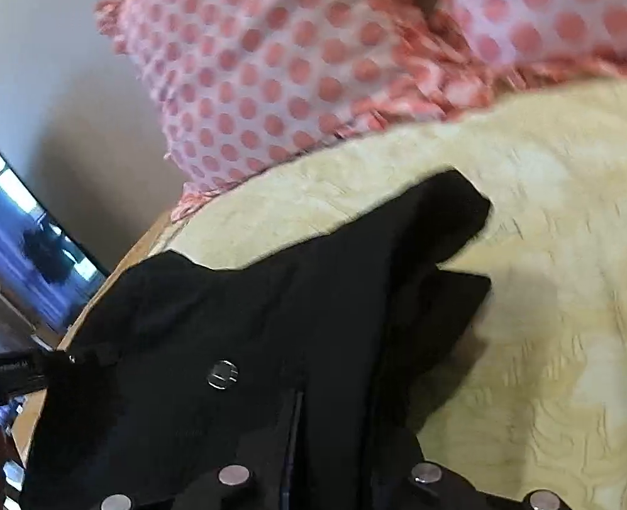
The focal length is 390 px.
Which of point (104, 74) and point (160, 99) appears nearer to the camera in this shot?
point (160, 99)

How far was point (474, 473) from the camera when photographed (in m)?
0.101

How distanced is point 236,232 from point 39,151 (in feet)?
3.237

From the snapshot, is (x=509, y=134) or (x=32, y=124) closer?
(x=509, y=134)

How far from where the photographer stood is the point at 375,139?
0.362 m

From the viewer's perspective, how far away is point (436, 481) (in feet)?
0.227

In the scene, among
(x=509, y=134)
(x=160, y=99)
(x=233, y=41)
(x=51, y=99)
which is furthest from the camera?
(x=51, y=99)

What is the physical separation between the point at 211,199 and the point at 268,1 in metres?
0.313

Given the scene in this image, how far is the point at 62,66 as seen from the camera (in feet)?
2.258

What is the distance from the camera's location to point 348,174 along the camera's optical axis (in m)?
0.338

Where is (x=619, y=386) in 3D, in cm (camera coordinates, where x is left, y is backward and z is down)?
(-9.8, -9.0, 3.9)

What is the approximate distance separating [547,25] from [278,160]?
0.346m

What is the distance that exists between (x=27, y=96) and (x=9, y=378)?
3.297 ft

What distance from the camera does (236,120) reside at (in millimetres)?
474

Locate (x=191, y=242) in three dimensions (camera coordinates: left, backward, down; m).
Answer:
(0.153, -0.471, -0.018)

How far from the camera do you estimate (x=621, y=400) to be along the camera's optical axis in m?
0.087

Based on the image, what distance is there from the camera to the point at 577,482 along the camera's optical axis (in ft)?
0.257

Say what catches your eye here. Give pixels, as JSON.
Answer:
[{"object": "snap button", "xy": [221, 375]}]
